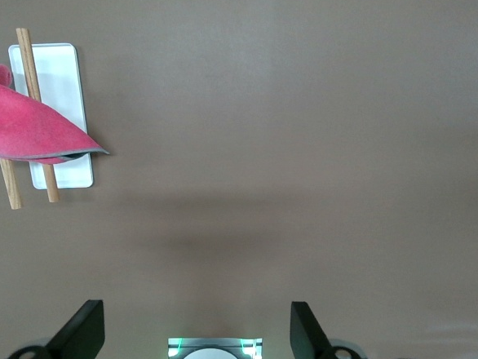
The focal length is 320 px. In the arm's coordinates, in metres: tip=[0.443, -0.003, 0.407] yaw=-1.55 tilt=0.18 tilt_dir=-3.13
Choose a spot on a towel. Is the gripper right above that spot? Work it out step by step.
Towel: at (2, 122)
Where the gripper would land: (213, 161)
Gap right in the image ≈ -0.263 m
Gap up in the image ≈ 0.083 m
Image right, in the arm's axes = (cos(yaw), sin(yaw)) = (cos(-1.55), sin(-1.55)) = (0.021, -1.000)
Image up, in the arm's axes = (-sin(yaw), cos(yaw)) = (1.000, 0.021)
Move = gap right × image right + gap up × image up = -0.263 × (0.021, -1.000) + 0.083 × (1.000, 0.021) = (0.077, 0.265) m
Goal = tip + move = (0.443, -0.003) + (0.077, 0.265) = (0.520, 0.262) m
Distance to move = √(0.077² + 0.265²) = 0.276 m
Lined up (within 0.02 m)? 0.276 ≥ 0.02, so no
